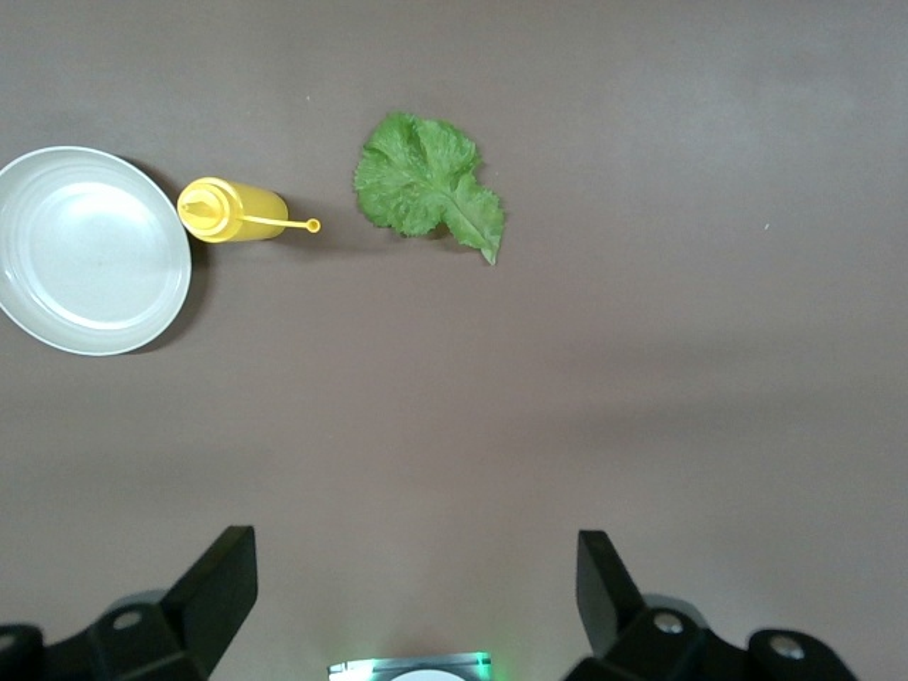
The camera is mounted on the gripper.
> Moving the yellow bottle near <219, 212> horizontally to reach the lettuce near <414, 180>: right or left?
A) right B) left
A)
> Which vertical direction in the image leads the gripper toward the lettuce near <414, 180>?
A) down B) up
B)
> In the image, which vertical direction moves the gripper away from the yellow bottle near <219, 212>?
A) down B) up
A)
